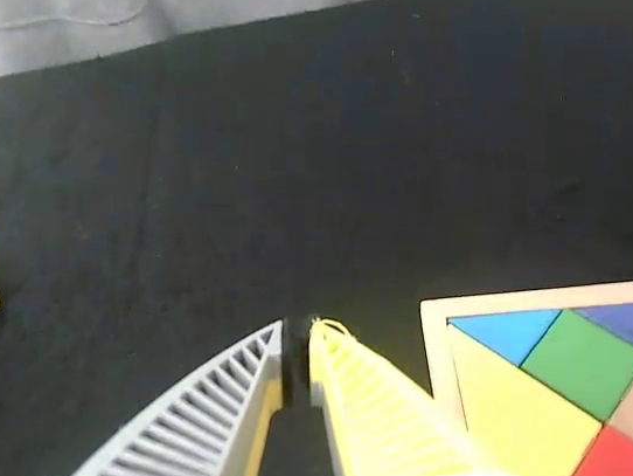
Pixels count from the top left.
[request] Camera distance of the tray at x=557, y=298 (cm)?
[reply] About 23.0cm.
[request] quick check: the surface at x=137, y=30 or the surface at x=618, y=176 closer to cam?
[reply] The surface at x=618, y=176.
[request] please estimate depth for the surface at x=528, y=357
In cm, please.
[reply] About 21.4cm.
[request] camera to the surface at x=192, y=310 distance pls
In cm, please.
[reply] About 26.4cm.
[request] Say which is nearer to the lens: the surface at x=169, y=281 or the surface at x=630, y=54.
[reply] The surface at x=169, y=281.
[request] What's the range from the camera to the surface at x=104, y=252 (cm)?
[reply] About 29.7cm.
